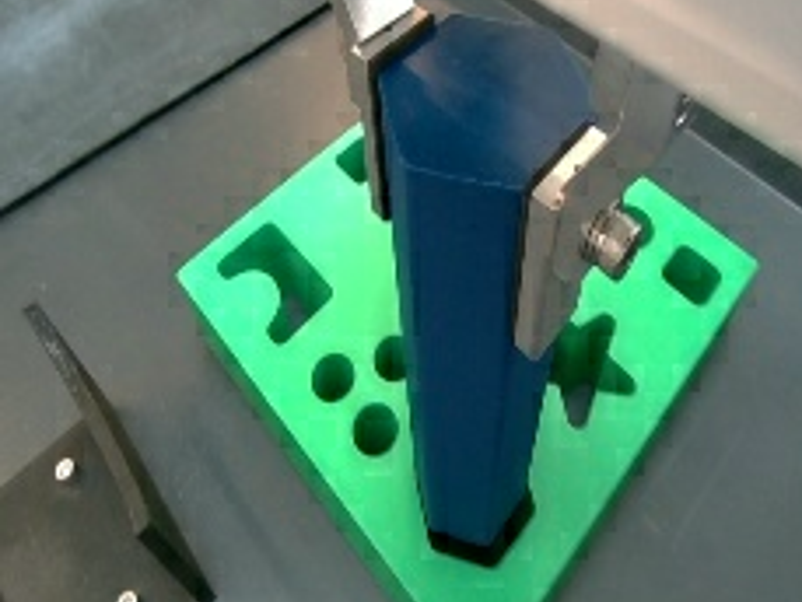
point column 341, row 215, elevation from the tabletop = 5 centimeters
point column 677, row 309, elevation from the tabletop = 5 centimeters
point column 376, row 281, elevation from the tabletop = 5 centimeters
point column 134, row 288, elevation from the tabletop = 0 centimeters
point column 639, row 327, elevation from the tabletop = 5 centimeters
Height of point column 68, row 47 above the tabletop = 5 centimeters
